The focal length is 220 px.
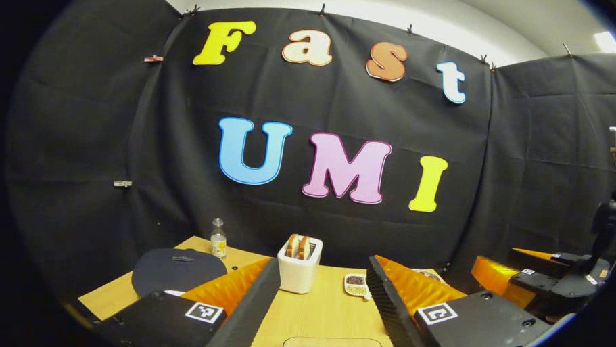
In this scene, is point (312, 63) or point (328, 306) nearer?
point (328, 306)

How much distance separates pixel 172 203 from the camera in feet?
3.032

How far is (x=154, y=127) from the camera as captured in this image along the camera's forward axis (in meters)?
0.890

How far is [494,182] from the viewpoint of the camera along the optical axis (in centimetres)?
79.7

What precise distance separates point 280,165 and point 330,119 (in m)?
0.304

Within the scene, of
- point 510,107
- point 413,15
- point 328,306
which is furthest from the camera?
point 413,15

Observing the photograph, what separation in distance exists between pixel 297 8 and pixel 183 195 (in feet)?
4.102

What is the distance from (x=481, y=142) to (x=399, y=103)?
520mm

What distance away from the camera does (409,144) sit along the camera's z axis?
876mm

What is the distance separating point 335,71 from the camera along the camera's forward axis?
34.05 inches

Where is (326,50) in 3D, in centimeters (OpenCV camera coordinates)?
(7.3, -64.1, 85.7)

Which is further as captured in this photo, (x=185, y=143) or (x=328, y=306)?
(x=185, y=143)

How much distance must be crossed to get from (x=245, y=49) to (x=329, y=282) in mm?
1213

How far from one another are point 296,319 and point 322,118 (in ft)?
2.761

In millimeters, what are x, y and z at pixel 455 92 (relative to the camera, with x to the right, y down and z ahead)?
(725, -455, 833)

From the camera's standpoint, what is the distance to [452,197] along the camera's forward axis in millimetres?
887

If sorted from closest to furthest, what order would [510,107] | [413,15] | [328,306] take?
[328,306]
[510,107]
[413,15]

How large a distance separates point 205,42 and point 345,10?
0.784 meters

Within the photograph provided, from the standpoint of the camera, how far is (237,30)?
859 mm

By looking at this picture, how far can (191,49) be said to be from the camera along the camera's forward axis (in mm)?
863

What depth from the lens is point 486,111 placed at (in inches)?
33.05

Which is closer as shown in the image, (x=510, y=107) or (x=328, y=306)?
(x=328, y=306)

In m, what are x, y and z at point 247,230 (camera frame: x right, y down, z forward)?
(-0.275, 0.295, 0.935)
